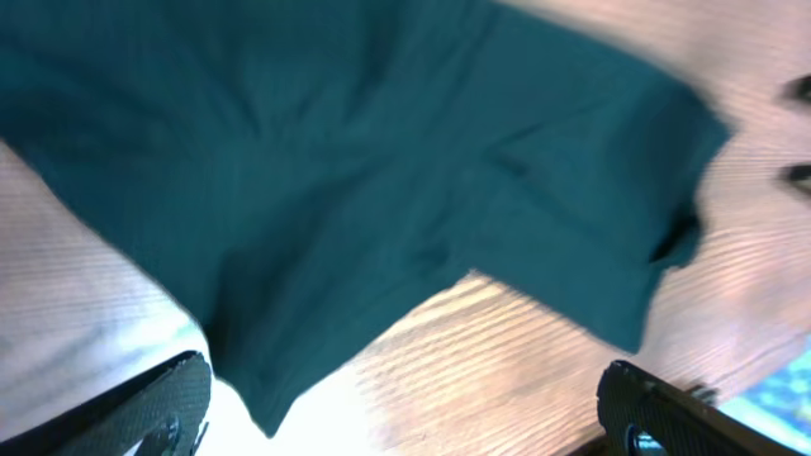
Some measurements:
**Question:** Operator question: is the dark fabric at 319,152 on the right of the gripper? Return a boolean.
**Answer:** false

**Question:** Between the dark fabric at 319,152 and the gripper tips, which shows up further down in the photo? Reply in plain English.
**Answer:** In the photo, the gripper tips appear further down.

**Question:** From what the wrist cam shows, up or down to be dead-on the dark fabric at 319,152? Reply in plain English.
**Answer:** Go up to aim at the dark fabric at 319,152.

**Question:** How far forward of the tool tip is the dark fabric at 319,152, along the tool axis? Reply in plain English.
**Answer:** Close to 13.6 cm.

